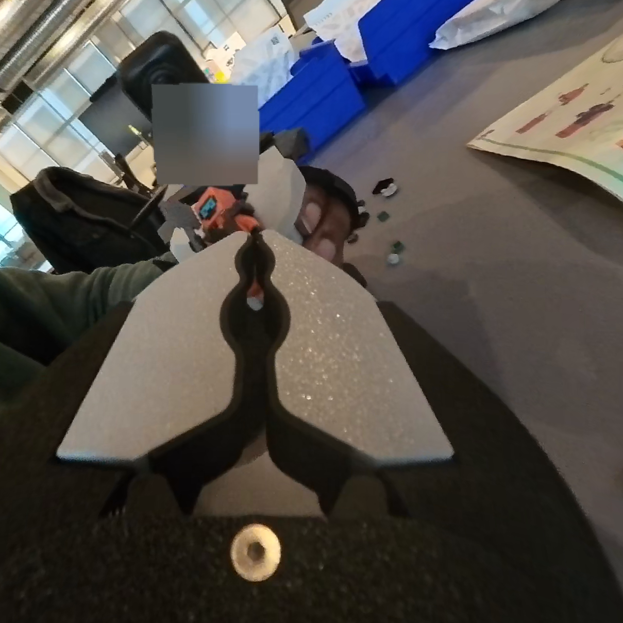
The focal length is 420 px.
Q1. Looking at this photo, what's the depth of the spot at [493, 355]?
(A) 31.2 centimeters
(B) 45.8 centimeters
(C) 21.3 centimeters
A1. (C)

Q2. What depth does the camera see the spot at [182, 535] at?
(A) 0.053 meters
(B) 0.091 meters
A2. (A)

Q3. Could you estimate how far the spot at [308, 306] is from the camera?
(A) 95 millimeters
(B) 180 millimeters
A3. (A)

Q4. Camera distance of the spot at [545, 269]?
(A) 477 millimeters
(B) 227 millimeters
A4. (B)

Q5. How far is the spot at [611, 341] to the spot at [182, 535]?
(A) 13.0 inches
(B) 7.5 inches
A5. (B)

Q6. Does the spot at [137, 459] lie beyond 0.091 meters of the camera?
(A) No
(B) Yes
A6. (A)

